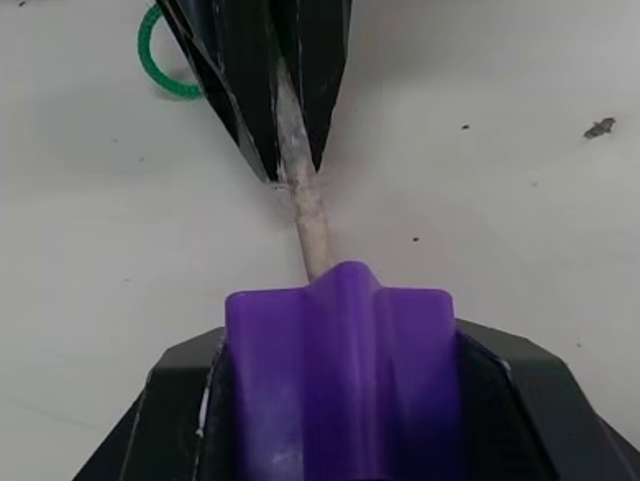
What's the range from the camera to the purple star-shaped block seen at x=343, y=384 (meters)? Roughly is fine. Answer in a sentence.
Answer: The range from the camera to the purple star-shaped block seen at x=343, y=384 is 0.08 meters.
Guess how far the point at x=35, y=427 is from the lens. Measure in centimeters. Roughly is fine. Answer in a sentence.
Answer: The point at x=35, y=427 lies at roughly 10 centimeters from the camera.
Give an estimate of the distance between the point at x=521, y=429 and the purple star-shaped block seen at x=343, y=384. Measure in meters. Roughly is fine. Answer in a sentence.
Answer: The real-world distance between the point at x=521, y=429 and the purple star-shaped block seen at x=343, y=384 is approximately 0.02 meters.
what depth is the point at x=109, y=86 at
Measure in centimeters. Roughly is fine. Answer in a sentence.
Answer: Relative to the camera, the point at x=109, y=86 sits at a depth of 13 centimeters.
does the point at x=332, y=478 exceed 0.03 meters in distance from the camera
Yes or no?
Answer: Yes
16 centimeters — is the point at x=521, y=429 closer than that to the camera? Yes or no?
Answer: Yes
